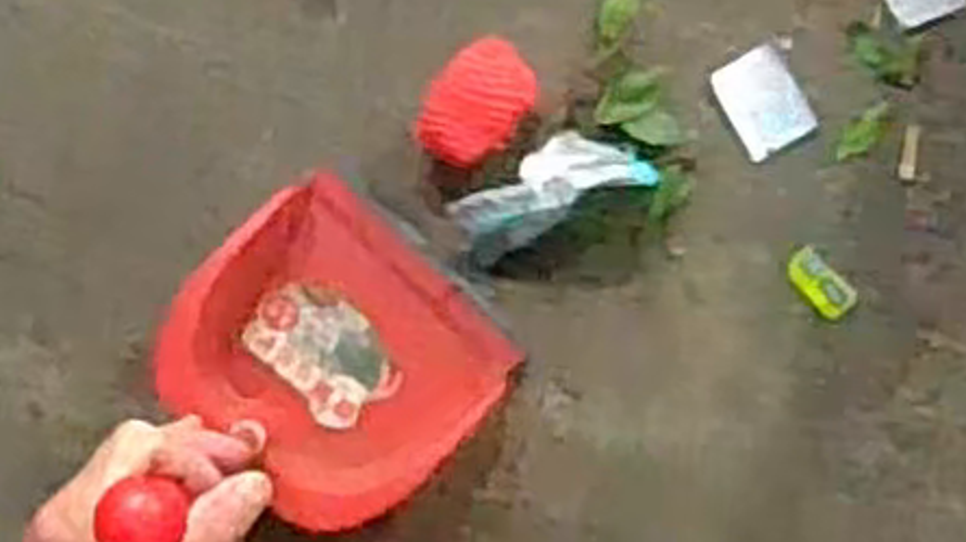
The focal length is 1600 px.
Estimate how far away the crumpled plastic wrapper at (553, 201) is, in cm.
133.6
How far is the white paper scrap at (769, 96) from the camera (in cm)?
137.2
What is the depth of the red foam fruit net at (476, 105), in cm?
134.7
